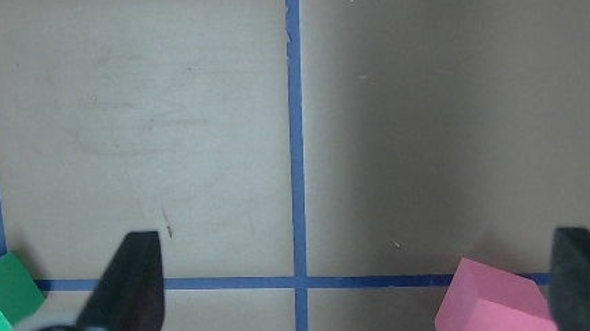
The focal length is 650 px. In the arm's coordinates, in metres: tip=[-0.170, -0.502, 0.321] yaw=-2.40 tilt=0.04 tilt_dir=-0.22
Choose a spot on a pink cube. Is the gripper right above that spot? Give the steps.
Pink cube: pixel (496, 328)
Spot straight below the gripper: (344, 60)
Error right in the image ≈ 0.103 m
Error up in the image ≈ -0.179 m
Image right, in the arm's axes = (cos(yaw), sin(yaw)) = (cos(-2.40), sin(-2.40)) = (-0.737, -0.675)
Image up, in the arm's axes = (-sin(yaw), cos(yaw)) = (0.675, -0.737)
Move = error right × image right + error up × image up = 0.103 × (-0.737, -0.675) + (-0.179) × (0.675, -0.737) = (-0.197, 0.062) m
Target = tip + move = (-0.170, -0.502) + (-0.197, 0.062) = (-0.367, -0.440) m
Length of the move = √((-0.197)² + 0.062²) = 0.207 m
Lined up (within 0.02 m)? 0.207 ≥ 0.02, so no
